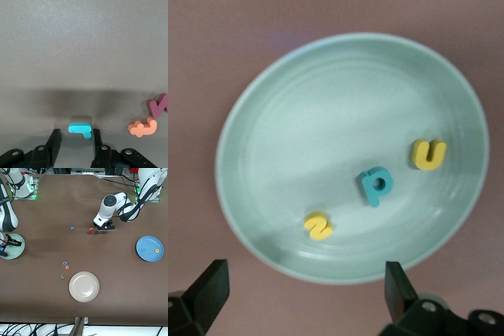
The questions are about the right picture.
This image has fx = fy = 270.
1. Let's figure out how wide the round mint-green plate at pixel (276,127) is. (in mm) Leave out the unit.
196
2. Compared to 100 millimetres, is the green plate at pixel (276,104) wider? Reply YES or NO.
YES
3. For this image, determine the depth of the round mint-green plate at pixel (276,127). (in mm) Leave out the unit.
196
